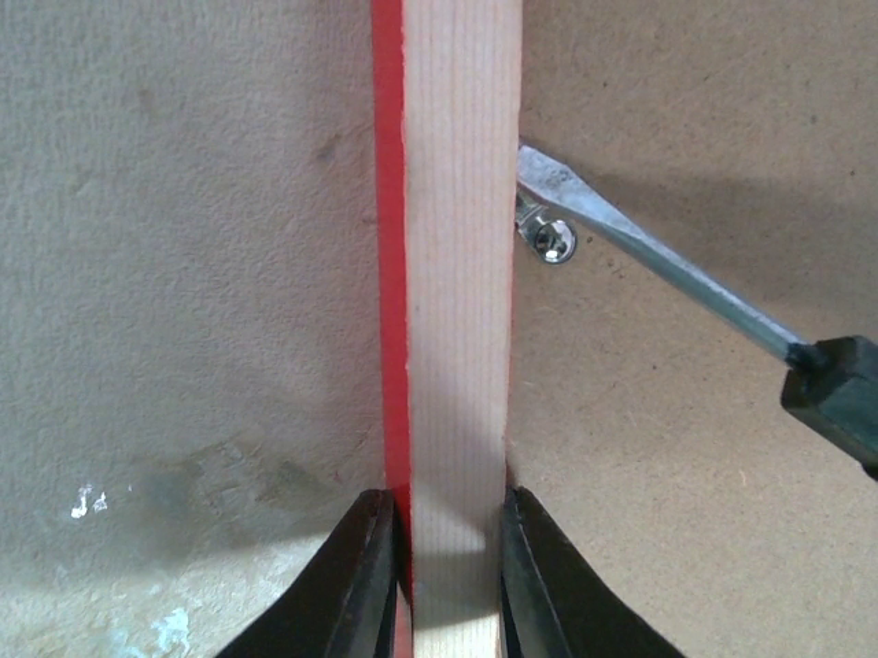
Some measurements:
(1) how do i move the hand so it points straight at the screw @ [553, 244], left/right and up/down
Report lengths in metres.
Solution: 0.017 m right and 0.047 m up.
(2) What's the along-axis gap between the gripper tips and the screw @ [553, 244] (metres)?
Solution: Something like 0.013 m.
